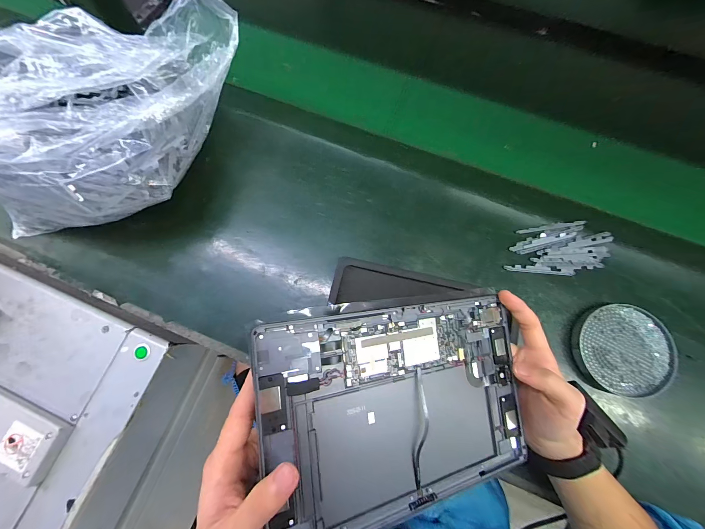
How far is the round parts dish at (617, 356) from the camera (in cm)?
39.7
